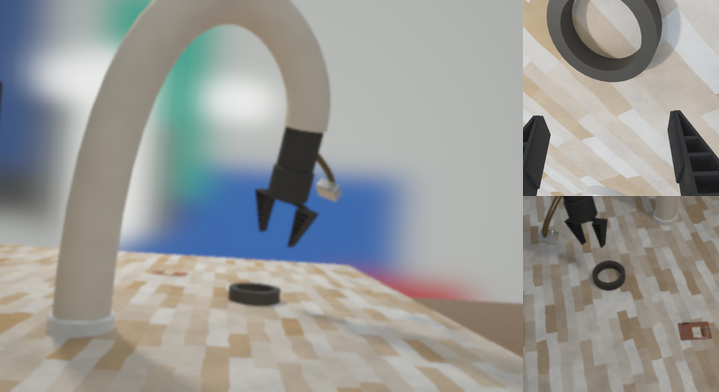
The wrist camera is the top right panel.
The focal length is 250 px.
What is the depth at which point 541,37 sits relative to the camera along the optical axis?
0.279m

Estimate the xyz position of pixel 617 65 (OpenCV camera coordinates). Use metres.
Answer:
(-0.004, -0.032, 0.253)

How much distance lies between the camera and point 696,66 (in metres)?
0.244

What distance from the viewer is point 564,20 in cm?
23.7

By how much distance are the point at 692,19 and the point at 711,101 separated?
0.092 metres

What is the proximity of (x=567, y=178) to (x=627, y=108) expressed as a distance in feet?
0.761

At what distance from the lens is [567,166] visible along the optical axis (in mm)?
438

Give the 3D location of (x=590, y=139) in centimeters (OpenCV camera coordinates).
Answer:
(-4.4, 6.0, 37.0)

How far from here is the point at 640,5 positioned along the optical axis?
199 millimetres

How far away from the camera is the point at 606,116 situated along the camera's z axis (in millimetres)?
328

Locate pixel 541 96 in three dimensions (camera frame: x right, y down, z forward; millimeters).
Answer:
(-105, -2, 341)

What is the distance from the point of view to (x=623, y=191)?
43.4cm

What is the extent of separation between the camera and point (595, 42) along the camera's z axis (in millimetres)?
262

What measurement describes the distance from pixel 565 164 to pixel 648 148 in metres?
0.167

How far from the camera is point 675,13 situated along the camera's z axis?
0.717ft

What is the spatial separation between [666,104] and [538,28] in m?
0.161
